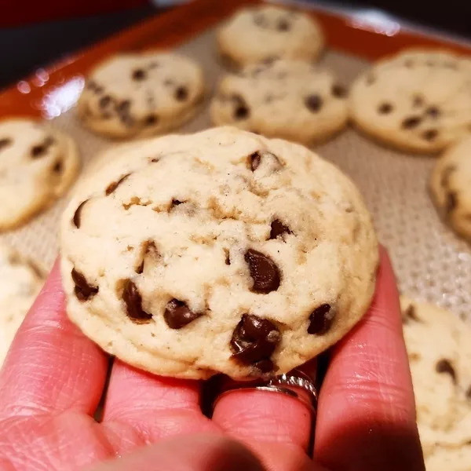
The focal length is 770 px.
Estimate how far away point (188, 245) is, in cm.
15.7
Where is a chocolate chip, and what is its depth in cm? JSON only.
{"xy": [254, 341], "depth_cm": 15.3}
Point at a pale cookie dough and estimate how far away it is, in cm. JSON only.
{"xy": [217, 254], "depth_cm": 15.5}
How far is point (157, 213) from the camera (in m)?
0.16
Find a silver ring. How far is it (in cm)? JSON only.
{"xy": [283, 388], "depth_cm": 16.3}
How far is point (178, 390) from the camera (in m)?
0.16
